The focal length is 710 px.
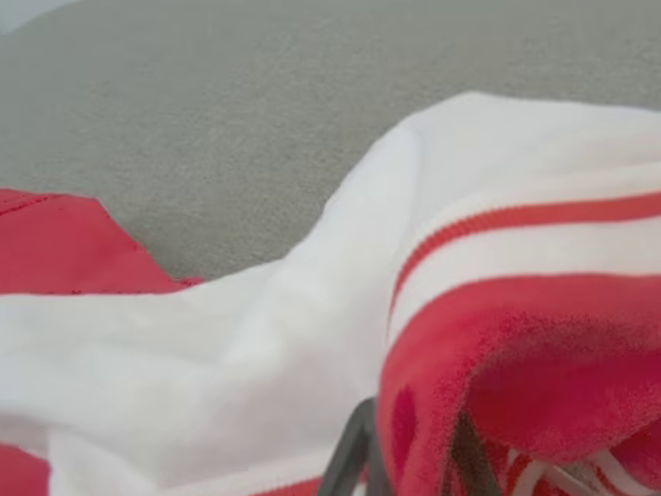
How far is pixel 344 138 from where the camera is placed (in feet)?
0.963

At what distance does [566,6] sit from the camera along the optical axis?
32.7 centimetres

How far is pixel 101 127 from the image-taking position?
0.377 metres

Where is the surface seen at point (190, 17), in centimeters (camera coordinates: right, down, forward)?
(-8.1, -13.4, 45.1)

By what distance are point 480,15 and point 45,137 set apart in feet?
0.752

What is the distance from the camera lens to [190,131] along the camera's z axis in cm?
34.2

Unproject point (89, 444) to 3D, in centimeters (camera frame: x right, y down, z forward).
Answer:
(-4.1, 3.4, 12.4)

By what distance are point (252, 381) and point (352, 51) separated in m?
0.261

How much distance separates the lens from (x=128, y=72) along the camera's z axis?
0.418 metres

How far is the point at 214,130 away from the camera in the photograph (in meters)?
0.334

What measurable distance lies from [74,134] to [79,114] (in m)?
0.021

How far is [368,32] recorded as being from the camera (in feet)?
1.185

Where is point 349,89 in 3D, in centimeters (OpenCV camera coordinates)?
(0.9, -6.8, 32.0)

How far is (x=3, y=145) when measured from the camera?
1.333 feet

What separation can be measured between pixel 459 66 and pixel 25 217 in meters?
0.182

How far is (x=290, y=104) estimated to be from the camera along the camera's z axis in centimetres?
32.9
